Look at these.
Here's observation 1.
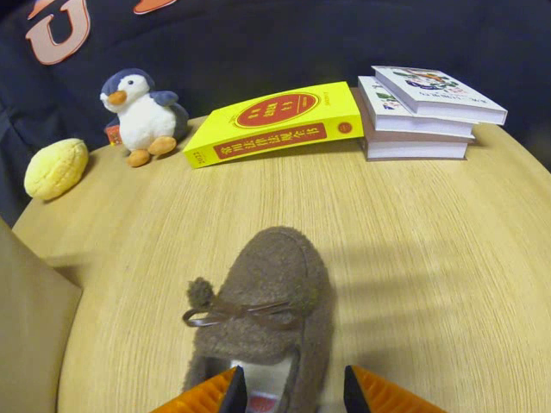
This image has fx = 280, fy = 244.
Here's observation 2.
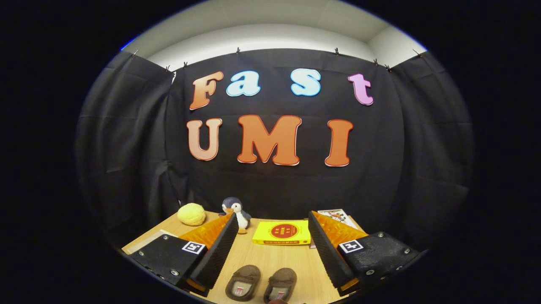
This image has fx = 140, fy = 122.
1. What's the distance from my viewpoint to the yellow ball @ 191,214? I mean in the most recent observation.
58.0 cm.
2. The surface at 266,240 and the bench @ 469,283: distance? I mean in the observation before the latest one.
18.5 cm.
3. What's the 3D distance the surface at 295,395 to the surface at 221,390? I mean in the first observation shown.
4.4 cm.
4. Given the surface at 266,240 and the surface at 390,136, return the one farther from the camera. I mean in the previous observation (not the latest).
The surface at 390,136.
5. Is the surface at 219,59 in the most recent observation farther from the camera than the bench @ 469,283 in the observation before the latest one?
Yes.
